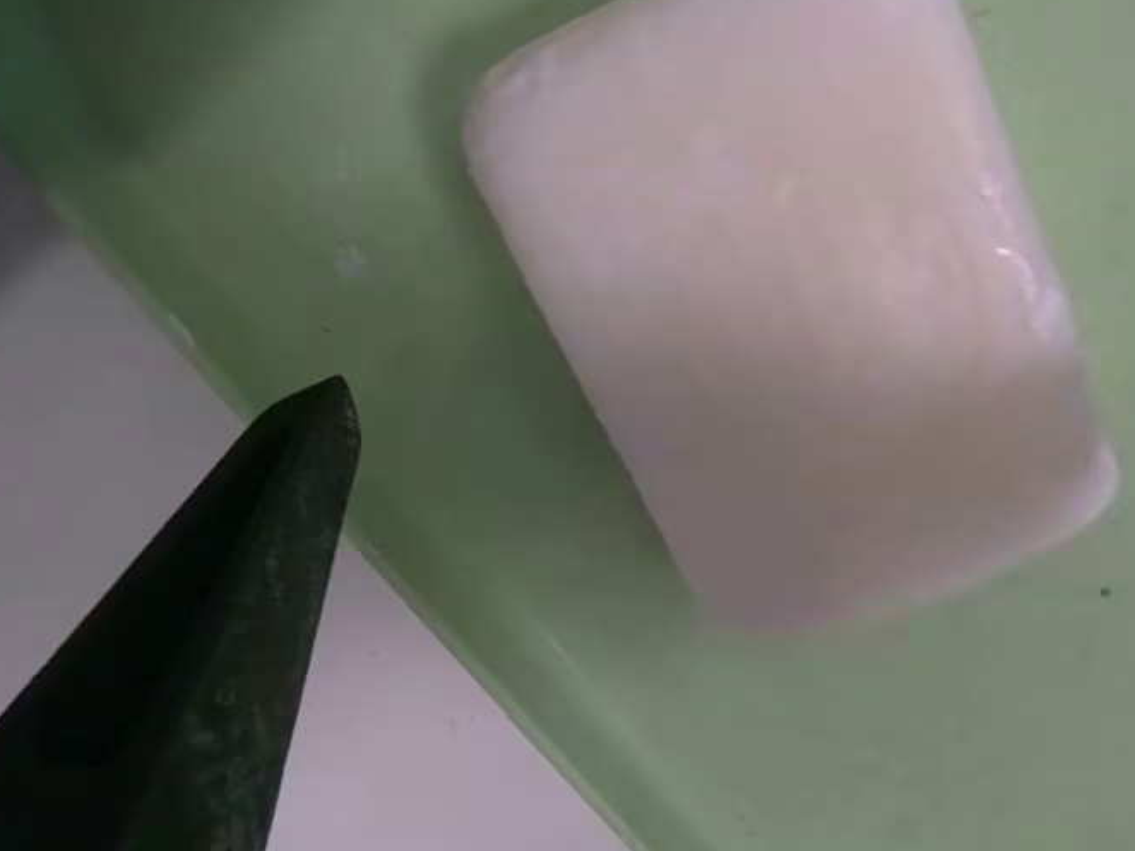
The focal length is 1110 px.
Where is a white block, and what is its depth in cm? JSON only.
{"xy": [747, 170], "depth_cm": 12.6}
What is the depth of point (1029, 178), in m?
0.151
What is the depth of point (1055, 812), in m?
0.191
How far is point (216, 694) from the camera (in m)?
0.083
